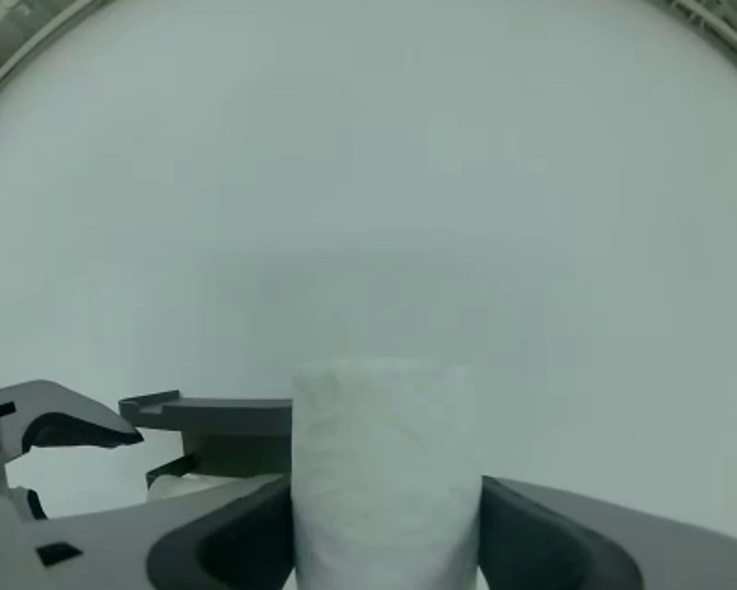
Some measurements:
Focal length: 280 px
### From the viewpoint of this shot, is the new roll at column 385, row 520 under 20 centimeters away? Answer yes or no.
yes

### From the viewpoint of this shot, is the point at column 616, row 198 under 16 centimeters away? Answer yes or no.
no

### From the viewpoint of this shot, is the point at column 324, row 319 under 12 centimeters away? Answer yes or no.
no

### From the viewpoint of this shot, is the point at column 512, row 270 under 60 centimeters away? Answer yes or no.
yes

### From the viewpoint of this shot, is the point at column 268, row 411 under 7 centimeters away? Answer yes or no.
no

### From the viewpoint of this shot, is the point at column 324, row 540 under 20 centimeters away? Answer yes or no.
yes

